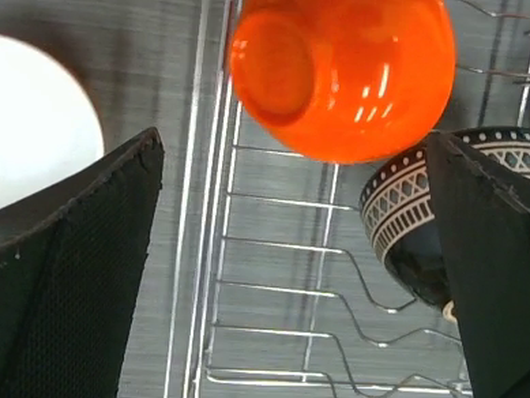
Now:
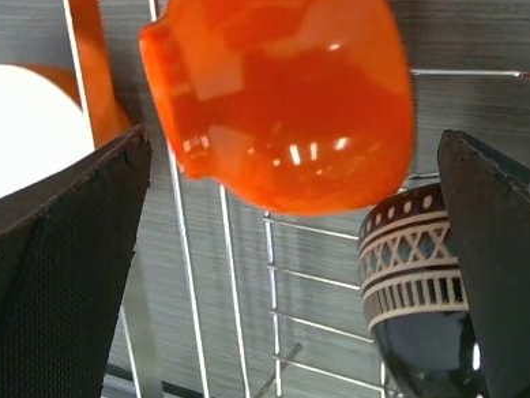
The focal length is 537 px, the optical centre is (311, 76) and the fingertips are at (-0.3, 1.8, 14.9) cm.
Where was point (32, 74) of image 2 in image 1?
[13, 43]
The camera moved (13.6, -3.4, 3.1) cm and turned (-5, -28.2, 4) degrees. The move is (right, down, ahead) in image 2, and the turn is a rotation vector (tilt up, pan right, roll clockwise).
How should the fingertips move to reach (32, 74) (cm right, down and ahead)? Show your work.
Match in image 1: (13, 43)
Lens distortion: small
Without the rotation = (13, 43) rotated by (5, 28.2, -4) degrees = (299, 12)
Parallax in x = 299 - 32 = 267 px
Pixels from centre = 299 - 311 = -12 px
Depth = (focal length · move right - pixels from centre · move ahead) / parallax = (537 · 13.6 - (-12) · 3.1) / 267 = (7303.2 - (-37.2)) / 267 = 7340.4 / 267 = 27.5 cm
Right of the camera ≈ -14.5 cm
Down from the camera ≈ -0.1 cm
From the fingertips = (right, down, depth) - fingertips = (-14.5, -0.1, 27.5) - (-0.3, 1.8, 14.9) = (-14.2, -1.9, 12.6) cm
Is that point where the fingertips would close? no
